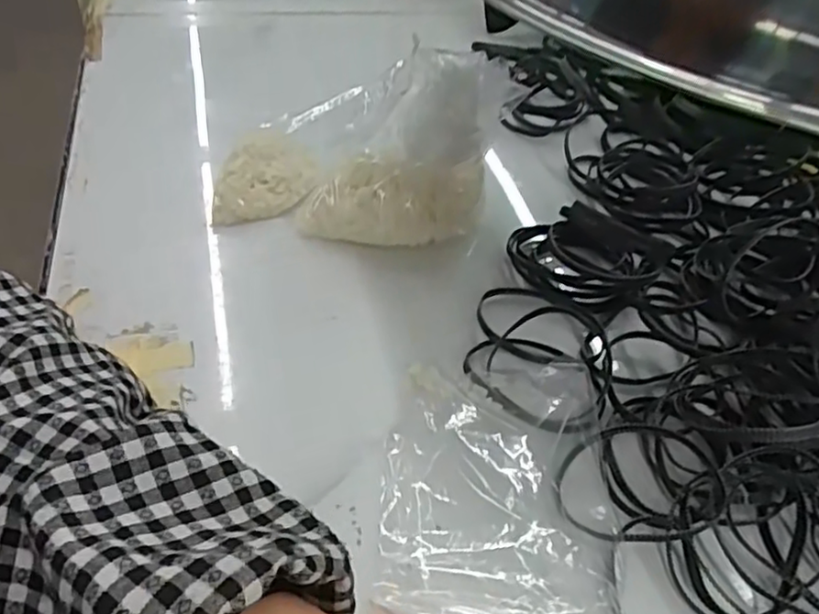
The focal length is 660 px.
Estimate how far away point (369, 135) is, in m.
0.330
